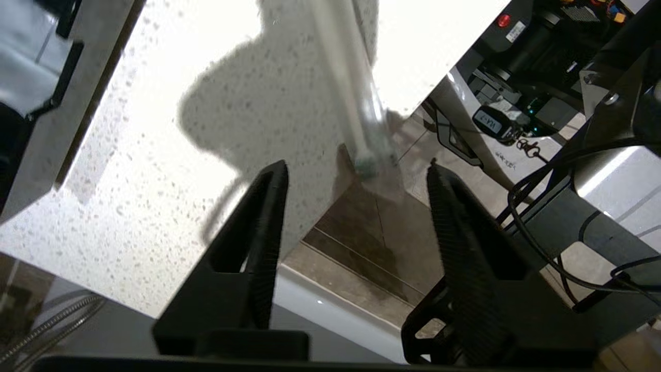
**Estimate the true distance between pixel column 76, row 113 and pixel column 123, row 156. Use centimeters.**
About 4.0cm apart.

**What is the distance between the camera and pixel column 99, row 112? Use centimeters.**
It's about 22.1cm away.

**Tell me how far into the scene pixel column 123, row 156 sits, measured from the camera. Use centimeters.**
Maybe 23.6cm.

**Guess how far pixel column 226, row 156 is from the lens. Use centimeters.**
Maybe 23.3cm.

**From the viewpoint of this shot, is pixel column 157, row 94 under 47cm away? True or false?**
True.

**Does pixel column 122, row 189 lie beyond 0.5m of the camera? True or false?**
False.

